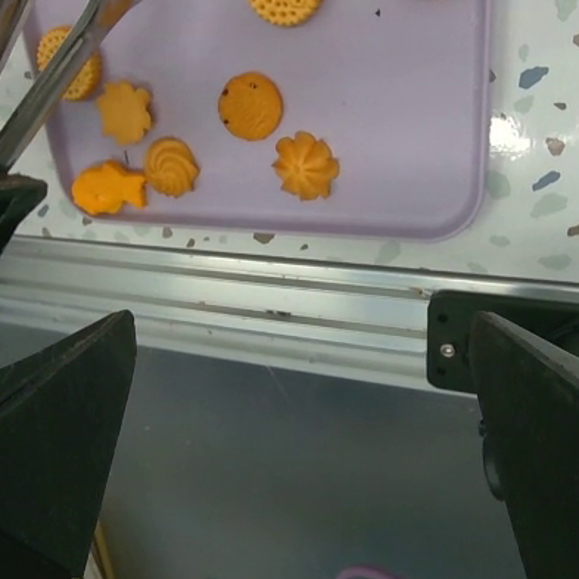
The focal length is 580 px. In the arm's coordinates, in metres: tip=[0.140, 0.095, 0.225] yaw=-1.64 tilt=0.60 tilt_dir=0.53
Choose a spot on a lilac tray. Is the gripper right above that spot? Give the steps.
Lilac tray: at (380, 77)
Spot straight below the gripper: (438, 153)
Offset right in the picture ≈ -0.035 m
Offset up in the picture ≈ 0.042 m
Picture right, in the arm's axes = (cos(yaw), sin(yaw)) = (cos(-1.64), sin(-1.64)) = (-0.069, -0.998)
Picture up, in the arm's axes = (-sin(yaw), cos(yaw)) = (0.998, -0.069)
Move = offset right × picture right + offset up × picture up = -0.035 × (-0.069, -0.998) + 0.042 × (0.998, -0.069) = (0.044, 0.032) m
Goal = tip + move = (0.140, 0.095) + (0.044, 0.032) = (0.184, 0.127) m
Distance to move = √(0.044² + 0.032²) = 0.054 m
Lined up (within 0.02 m)? 0.054 ≥ 0.02, so no
